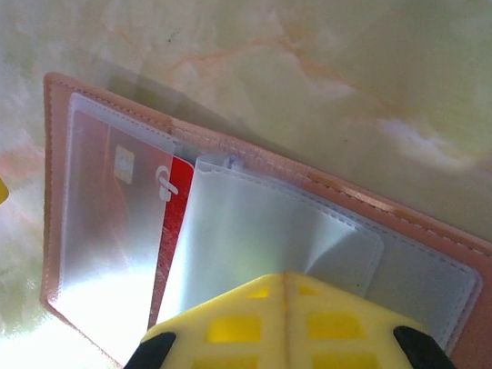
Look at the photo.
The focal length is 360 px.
Is the gripper pointing at the red credit card at (175, 189) tightly enough, meaning within 47 millimetres? Return a boolean. true
Tell me whether the jaws would still fall short of the red credit card at (175, 189) once pushed 40 millimetres along their axis. Return a boolean. false
